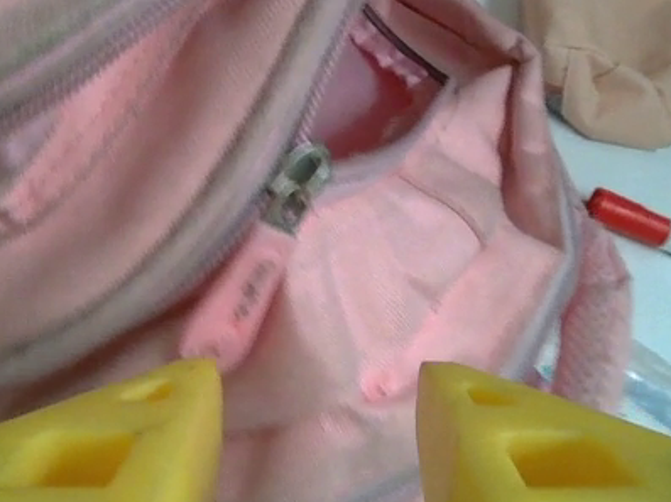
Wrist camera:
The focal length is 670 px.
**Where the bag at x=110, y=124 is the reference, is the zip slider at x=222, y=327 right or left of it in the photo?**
Right.

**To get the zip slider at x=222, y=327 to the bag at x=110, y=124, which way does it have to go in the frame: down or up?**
Up.

